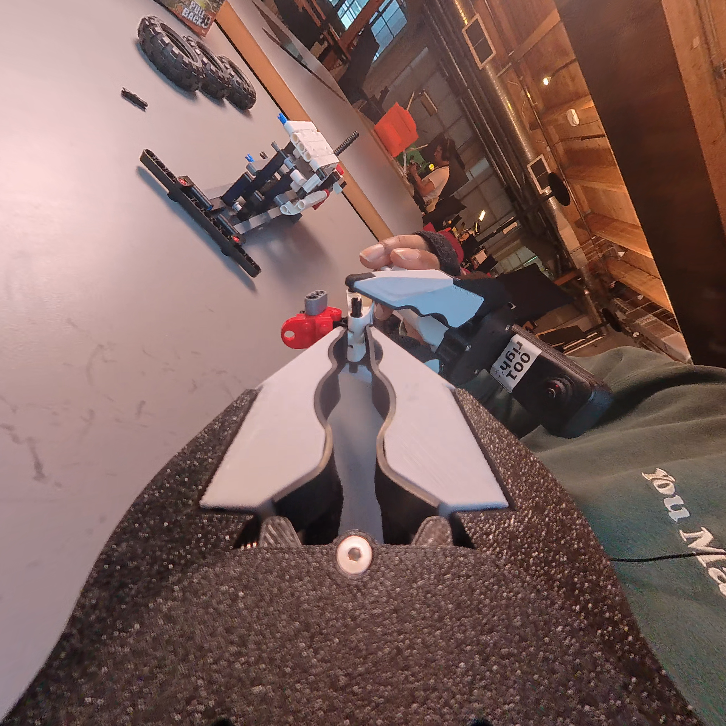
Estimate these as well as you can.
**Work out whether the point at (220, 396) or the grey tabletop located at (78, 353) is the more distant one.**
the point at (220, 396)

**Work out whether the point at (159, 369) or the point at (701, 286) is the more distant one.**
the point at (701, 286)

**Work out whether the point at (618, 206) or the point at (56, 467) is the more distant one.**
the point at (618, 206)

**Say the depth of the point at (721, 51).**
approx. 2.4 meters

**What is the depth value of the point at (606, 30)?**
approx. 2.8 meters

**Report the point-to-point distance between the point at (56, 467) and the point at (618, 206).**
approx. 6.7 meters

